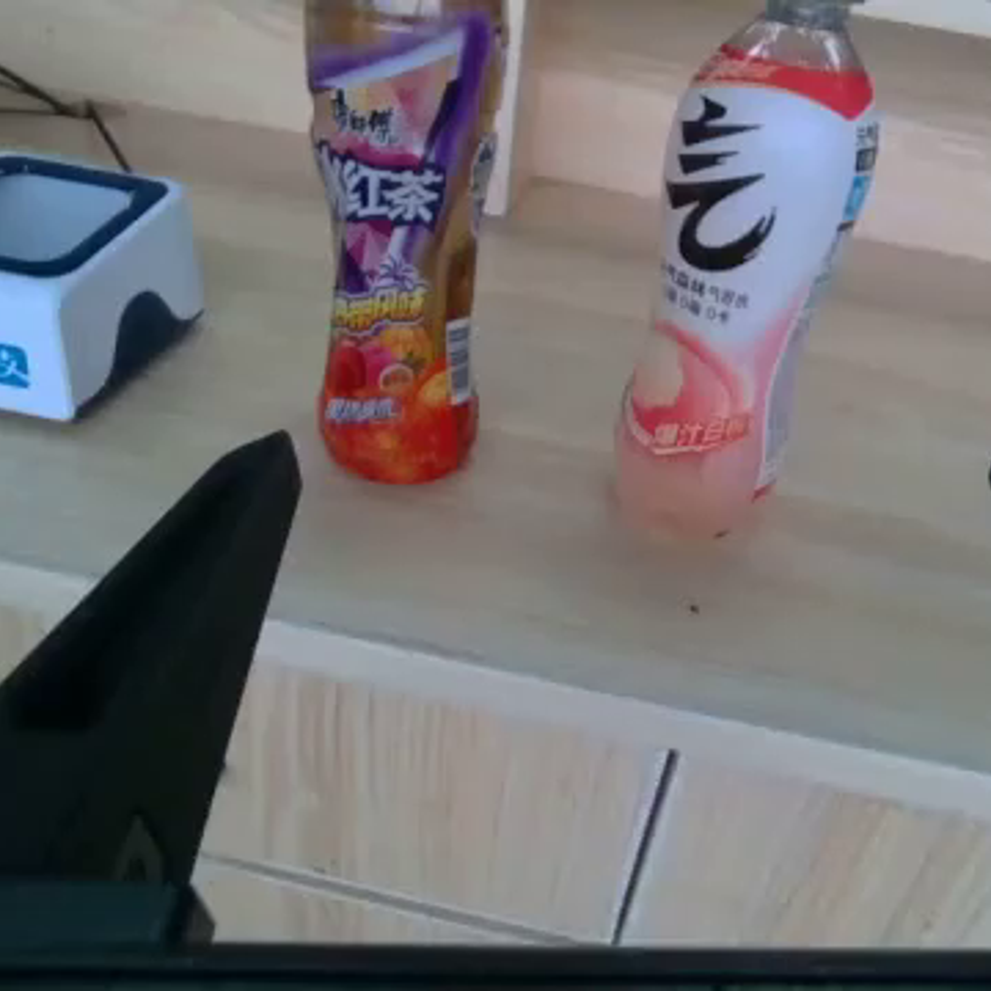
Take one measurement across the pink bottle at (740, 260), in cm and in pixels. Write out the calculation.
Physical span ≈ 5.3 cm
Edge pixels: (665, 247), (828, 276)
Apparent span = sqrt((828 - 665)^2 + (276 - 247)^2) = 166 px
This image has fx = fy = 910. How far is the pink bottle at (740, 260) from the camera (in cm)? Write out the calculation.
Distance from the camera = focal length * physical span / apparent span = 910 * 5.3 / 166 = 29.1 cm
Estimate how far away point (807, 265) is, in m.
0.281
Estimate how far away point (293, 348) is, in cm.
44.6
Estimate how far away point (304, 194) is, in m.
0.601
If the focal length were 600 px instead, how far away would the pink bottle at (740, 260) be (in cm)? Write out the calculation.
Distance from the camera = focal length * physical span / apparent span = 600 * 5.3 / 166 = 19.2 cm
